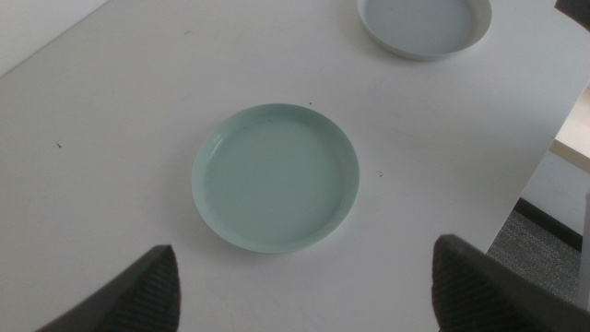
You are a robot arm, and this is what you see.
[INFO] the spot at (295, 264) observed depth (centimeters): 44
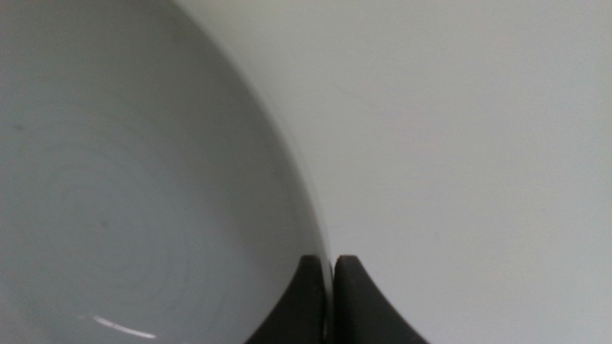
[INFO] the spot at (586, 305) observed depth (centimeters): 15
